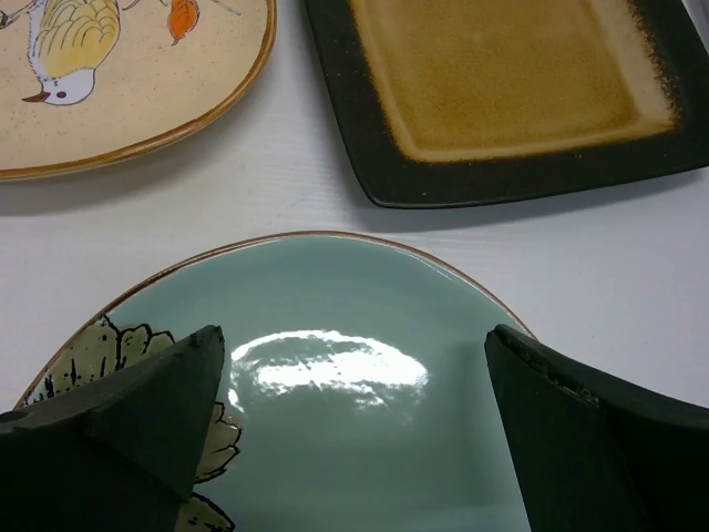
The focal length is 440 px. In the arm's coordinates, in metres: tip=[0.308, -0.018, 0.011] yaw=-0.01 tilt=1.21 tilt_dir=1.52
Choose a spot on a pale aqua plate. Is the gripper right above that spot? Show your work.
Pale aqua plate: pixel (358, 390)
Going straight down, the gripper lands at: (349, 347)
Offset right in the picture ≈ 0.003 m
Offset up in the picture ≈ -0.015 m
Picture right, in the arm's axes = (cos(yaw), sin(yaw)) = (cos(-0.01), sin(-0.01)) = (1.000, -0.010)
Picture up, in the arm's axes = (-sin(yaw), cos(yaw)) = (0.010, 1.000)
Move = offset right × picture right + offset up × picture up = 0.003 × (1.000, -0.010) + (-0.015) × (0.010, 1.000) = (0.003, -0.015) m
Target = tip + move = (0.308, -0.018) + (0.003, -0.015) = (0.311, -0.033) m
Distance to move = √(0.003² + (-0.015)²) = 0.015 m
Lined up (within 0.02 m)? 0.015 < 0.02, so yes
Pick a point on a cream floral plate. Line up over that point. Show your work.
Cream floral plate: pixel (114, 80)
Going straight down, the gripper lands at: (349, 347)
Offset right in the picture ≈ -0.108 m
Offset up in the picture ≈ 0.120 m
Picture right, in the arm's axes = (cos(yaw), sin(yaw)) = (cos(-0.01), sin(-0.01)) = (1.000, -0.010)
Picture up, in the arm's axes = (-sin(yaw), cos(yaw)) = (0.010, 1.000)
Move = offset right × picture right + offset up × picture up = -0.108 × (1.000, -0.010) + 0.120 × (0.010, 1.000) = (-0.107, 0.121) m
Target = tip + move = (0.308, -0.018) + (-0.107, 0.121) = (0.201, 0.103) m
Distance to move = √((-0.107)² + 0.121²) = 0.162 m
Lined up before the move (within 0.02 m)? 0.162 ≥ 0.02, so no
